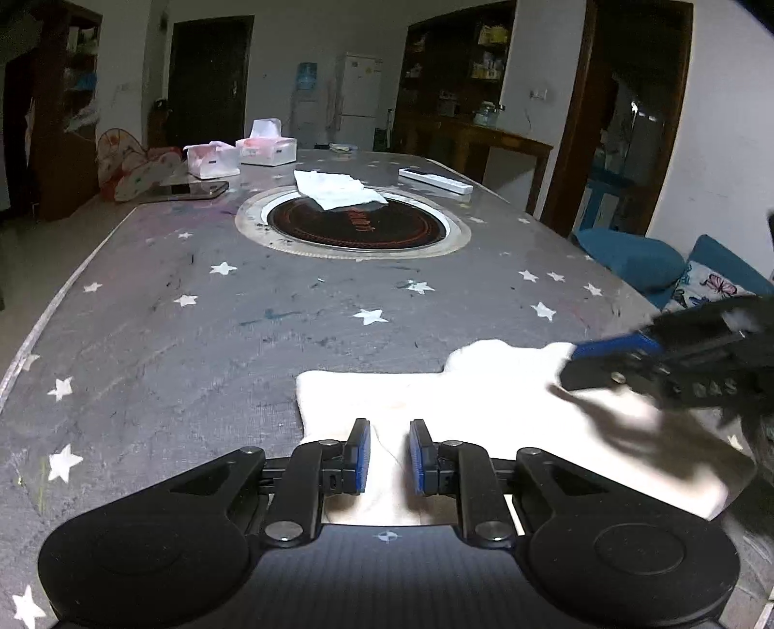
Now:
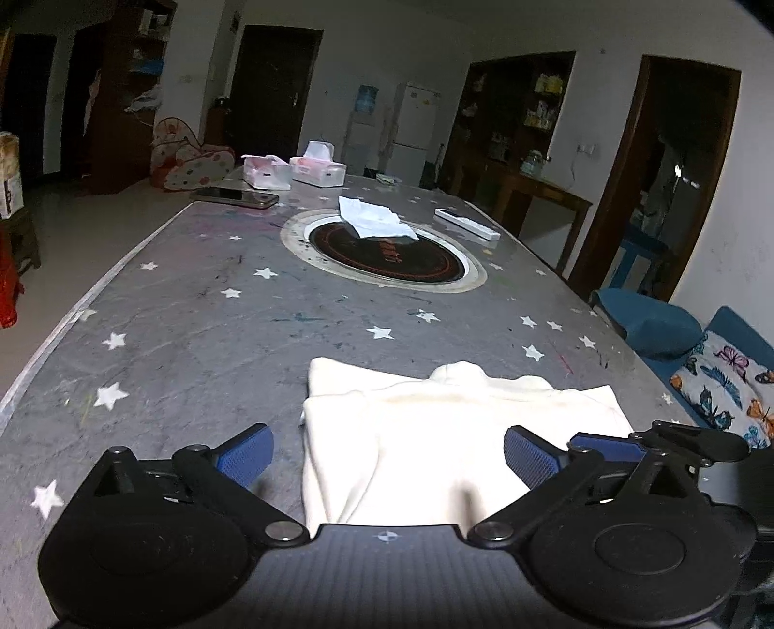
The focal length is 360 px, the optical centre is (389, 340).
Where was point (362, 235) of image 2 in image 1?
[325, 207]
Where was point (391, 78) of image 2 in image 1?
[329, 51]
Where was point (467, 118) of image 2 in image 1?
[411, 80]
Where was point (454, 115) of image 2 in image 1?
[398, 79]
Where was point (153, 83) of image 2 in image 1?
[89, 99]
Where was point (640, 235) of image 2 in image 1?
[604, 173]
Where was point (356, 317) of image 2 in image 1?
[338, 302]
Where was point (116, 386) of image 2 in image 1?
[68, 449]
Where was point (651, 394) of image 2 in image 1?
hidden
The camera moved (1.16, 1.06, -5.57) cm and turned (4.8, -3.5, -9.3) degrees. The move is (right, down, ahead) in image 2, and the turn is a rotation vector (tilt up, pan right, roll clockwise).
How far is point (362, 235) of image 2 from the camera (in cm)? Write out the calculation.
Same point in image 1: (325, 207)
Lens distortion: too large to triangulate
Depth by eye ≈ 54.3 cm
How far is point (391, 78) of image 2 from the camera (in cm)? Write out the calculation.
Same point in image 1: (329, 51)
Lens distortion: too large to triangulate
Depth by eye ≈ 372.7 cm
